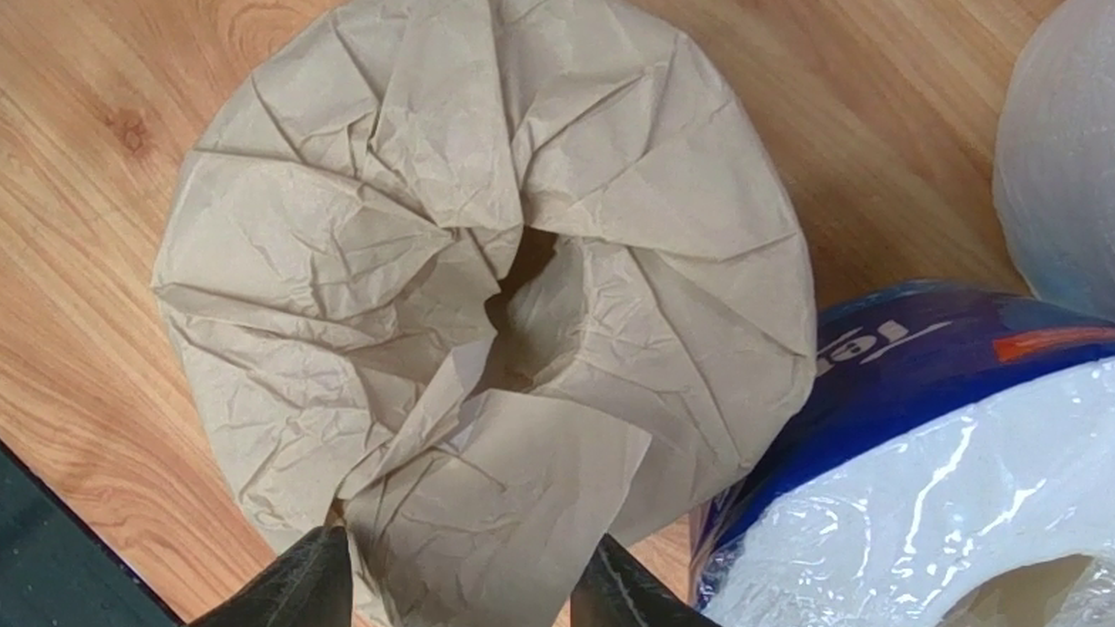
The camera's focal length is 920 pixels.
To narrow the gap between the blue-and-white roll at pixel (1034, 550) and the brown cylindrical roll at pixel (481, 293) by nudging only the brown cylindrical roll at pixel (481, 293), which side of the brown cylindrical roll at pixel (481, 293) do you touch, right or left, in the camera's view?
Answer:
Left
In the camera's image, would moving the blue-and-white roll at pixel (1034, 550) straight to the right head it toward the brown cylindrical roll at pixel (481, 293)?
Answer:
No
